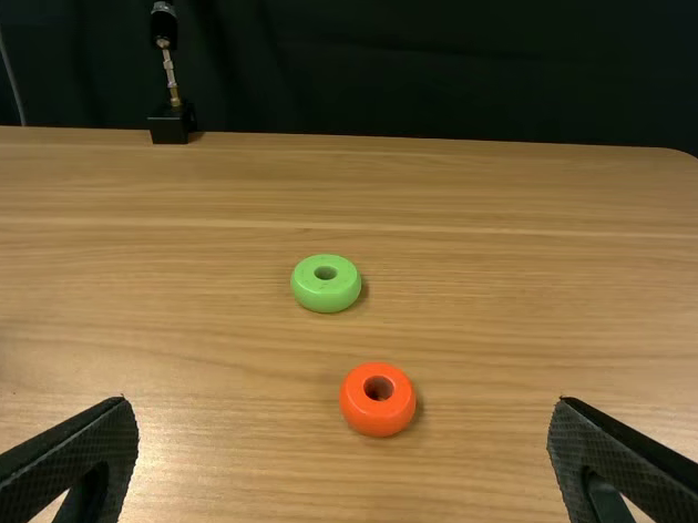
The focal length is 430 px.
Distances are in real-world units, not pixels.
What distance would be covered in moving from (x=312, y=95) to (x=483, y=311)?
0.496m

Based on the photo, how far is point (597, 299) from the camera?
342 mm

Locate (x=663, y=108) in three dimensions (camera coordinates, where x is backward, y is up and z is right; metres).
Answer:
(-0.650, 0.231, 0.472)

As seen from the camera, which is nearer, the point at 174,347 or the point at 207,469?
the point at 207,469

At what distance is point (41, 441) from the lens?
0.070 m

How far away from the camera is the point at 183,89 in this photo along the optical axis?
694 millimetres

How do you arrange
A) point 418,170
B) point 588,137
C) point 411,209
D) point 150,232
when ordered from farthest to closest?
point 588,137 → point 418,170 → point 411,209 → point 150,232

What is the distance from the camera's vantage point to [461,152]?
0.565 metres

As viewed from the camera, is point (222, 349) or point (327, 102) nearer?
point (222, 349)

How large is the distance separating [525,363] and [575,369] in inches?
1.27

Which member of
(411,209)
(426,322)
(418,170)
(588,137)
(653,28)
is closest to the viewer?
(426,322)

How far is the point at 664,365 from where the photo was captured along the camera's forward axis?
290mm

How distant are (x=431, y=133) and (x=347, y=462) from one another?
0.586 meters

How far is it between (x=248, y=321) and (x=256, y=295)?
28 mm

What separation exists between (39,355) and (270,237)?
19.6 cm

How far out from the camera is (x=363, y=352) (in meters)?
0.290

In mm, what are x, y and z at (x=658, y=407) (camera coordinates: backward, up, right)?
(-264, -90, 190)

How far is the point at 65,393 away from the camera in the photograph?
0.254 m

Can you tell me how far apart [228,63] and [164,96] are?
122 millimetres

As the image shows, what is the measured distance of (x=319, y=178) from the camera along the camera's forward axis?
1.608ft

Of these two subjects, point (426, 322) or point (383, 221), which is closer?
point (426, 322)

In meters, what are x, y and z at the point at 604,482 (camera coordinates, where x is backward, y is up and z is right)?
(-0.077, -0.040, 0.046)

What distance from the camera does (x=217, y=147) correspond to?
1.803 feet
